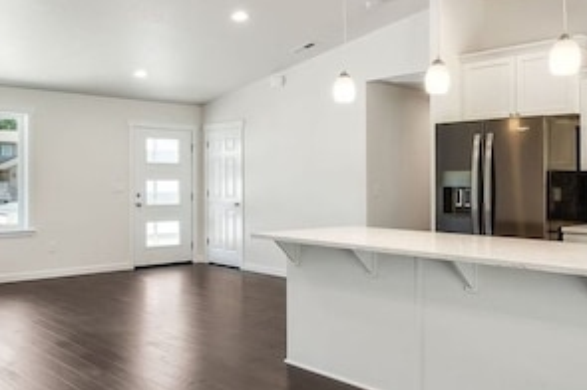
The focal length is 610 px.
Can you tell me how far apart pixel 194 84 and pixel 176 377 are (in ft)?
16.2

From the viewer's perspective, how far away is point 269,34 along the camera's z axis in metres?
6.36

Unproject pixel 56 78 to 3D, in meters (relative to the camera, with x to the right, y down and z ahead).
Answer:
(-2.82, -1.39, 7.32)

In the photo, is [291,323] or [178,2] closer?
[291,323]

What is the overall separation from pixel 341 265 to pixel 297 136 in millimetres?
3946

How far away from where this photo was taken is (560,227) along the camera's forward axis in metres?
4.51

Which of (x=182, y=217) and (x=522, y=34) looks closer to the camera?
(x=522, y=34)

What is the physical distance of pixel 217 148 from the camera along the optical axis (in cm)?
900

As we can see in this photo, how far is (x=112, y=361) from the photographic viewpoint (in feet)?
14.1

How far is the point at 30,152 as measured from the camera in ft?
25.3

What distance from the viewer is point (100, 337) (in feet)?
16.3

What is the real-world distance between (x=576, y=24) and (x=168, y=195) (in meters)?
6.00

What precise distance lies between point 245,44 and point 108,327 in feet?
10.7

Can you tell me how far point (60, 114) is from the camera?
796 cm

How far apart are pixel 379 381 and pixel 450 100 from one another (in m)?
2.56

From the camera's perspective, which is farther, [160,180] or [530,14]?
[160,180]

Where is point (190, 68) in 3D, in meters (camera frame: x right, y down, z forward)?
(-1.24, -1.52, 7.34)

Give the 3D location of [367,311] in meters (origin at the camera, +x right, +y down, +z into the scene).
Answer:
(0.44, 0.69, 3.68)

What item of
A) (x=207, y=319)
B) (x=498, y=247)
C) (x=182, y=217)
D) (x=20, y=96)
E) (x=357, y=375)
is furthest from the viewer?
(x=182, y=217)

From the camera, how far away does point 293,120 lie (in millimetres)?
7628

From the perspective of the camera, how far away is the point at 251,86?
824 centimetres

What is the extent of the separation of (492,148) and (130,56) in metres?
4.04

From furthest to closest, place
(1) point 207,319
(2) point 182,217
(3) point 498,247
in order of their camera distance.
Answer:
1. (2) point 182,217
2. (1) point 207,319
3. (3) point 498,247
